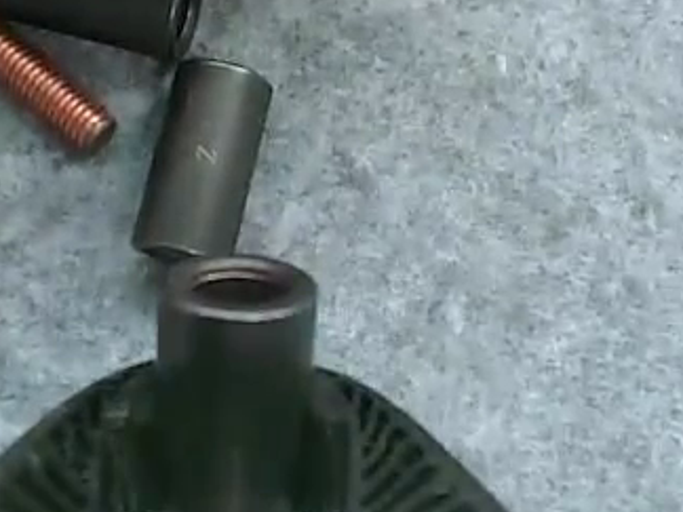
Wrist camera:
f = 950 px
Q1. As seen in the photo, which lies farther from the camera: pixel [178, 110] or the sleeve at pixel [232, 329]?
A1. pixel [178, 110]

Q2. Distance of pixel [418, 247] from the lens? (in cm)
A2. 17.5

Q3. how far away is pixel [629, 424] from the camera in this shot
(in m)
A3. 0.170

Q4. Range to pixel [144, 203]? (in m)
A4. 0.165

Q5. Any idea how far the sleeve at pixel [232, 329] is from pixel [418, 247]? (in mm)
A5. 75

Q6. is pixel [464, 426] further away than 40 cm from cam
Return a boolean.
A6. False

